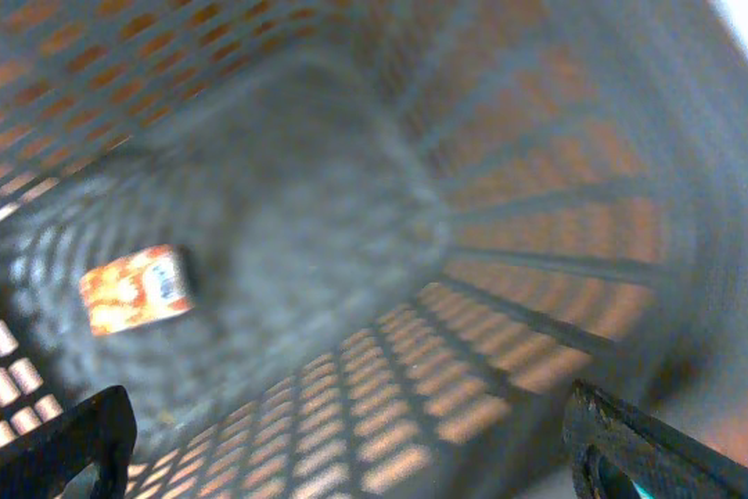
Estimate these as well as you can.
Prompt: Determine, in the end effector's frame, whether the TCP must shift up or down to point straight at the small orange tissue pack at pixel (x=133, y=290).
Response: Down.

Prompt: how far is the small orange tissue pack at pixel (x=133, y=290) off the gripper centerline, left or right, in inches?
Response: Left 6.7 in.

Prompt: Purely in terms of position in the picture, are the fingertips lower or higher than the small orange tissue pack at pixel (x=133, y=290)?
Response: Lower.

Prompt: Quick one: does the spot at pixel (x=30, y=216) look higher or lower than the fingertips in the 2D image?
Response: Higher.

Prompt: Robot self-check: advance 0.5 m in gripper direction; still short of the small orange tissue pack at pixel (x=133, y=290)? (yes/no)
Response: No.

